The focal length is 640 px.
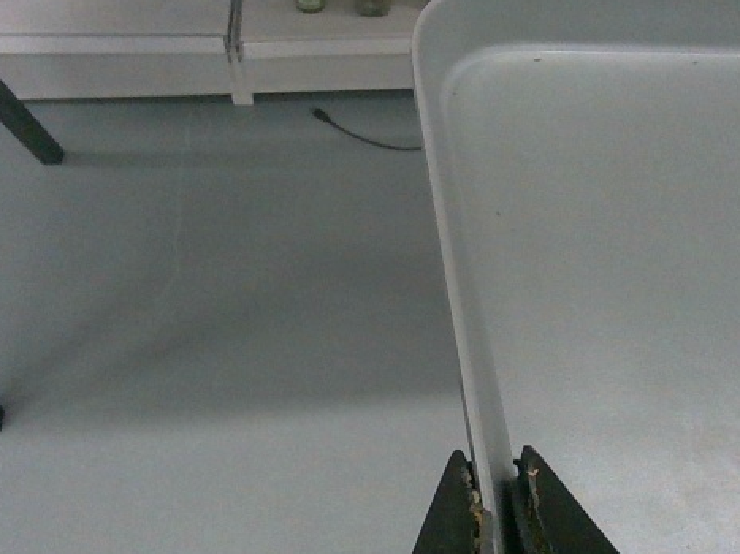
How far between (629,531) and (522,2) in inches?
5.34

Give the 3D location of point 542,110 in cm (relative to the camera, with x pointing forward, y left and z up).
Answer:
(14.9, -4.0, 3.9)

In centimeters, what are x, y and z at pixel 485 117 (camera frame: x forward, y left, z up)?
(14.8, -2.7, 3.7)

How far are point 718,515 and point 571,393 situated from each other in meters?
0.03

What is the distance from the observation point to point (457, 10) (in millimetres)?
169

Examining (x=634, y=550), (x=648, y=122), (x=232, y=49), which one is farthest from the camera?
(x=232, y=49)

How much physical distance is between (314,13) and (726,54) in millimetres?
1248

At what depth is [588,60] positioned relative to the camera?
164 millimetres

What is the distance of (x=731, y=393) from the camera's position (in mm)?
113

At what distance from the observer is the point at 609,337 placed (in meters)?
0.12

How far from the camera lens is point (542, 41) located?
165 mm

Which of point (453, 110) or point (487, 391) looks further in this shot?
point (453, 110)

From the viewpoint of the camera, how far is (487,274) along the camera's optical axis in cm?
12.0

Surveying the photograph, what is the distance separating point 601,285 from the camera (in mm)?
126

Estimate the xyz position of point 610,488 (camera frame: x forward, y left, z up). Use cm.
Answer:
(10.1, -4.0, -3.6)

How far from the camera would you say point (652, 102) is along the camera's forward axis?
156 mm

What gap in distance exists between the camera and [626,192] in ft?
0.46

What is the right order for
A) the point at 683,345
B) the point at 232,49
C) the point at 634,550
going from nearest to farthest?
the point at 634,550, the point at 683,345, the point at 232,49

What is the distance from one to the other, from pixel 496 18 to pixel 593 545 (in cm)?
14.1

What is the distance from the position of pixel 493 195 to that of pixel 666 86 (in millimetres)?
66

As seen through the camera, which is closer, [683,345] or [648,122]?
[683,345]

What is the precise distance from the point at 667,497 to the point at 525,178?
0.233ft

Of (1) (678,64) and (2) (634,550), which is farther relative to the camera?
(1) (678,64)
